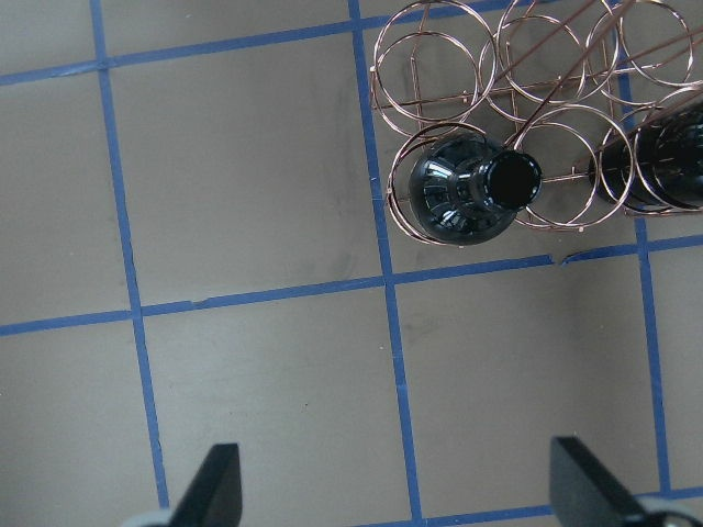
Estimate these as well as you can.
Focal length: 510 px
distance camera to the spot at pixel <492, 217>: 31 cm
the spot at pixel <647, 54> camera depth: 46 cm
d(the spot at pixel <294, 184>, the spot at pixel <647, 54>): 34 cm
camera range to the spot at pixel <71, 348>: 49 cm
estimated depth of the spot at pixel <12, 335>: 49 cm
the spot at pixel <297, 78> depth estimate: 47 cm
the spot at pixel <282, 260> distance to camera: 48 cm
